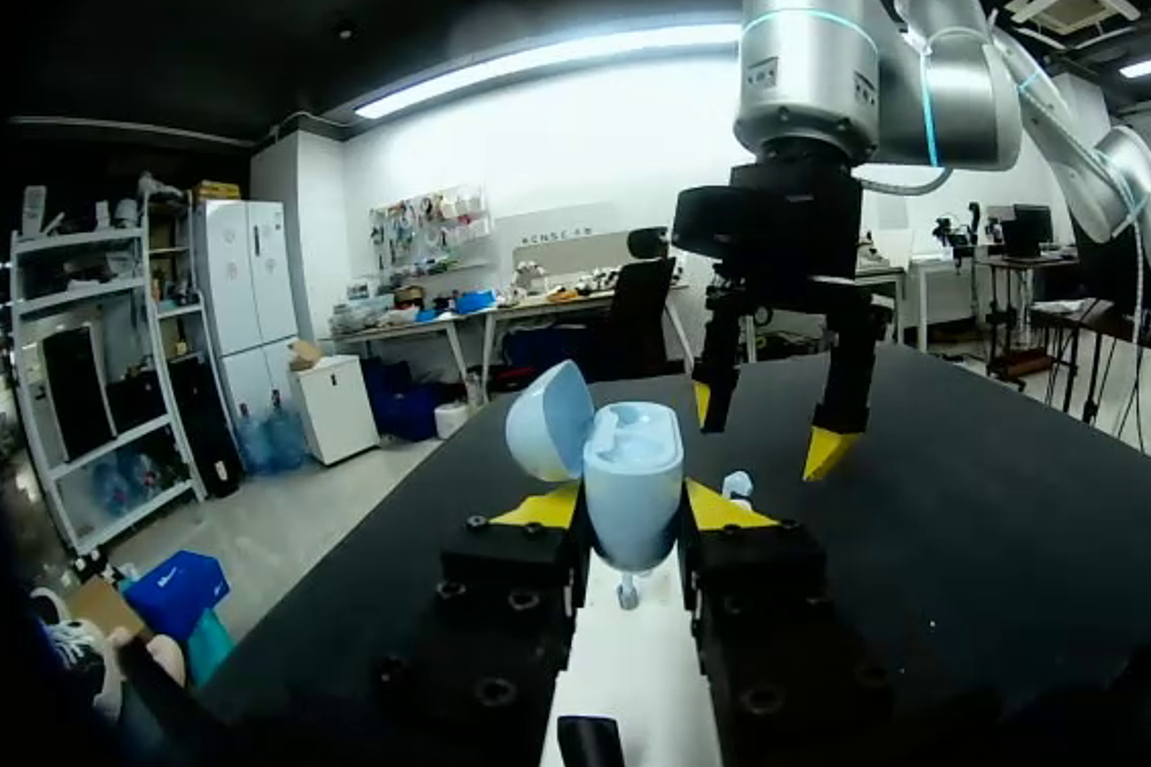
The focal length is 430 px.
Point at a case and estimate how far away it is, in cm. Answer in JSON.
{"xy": [631, 478], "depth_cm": 9.6}
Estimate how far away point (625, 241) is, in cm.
303.6
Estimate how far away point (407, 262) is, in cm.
314.2
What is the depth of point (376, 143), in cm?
307.5
